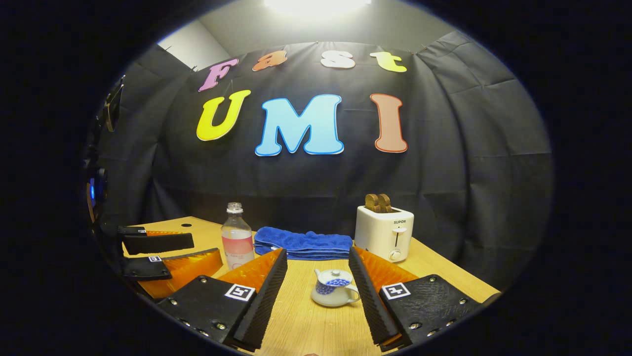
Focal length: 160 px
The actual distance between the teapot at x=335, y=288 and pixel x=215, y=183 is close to 65.9 centimetres.
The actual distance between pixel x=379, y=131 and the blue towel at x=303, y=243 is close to 55.8 centimetres.
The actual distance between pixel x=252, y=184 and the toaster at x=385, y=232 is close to 51.1 centimetres.
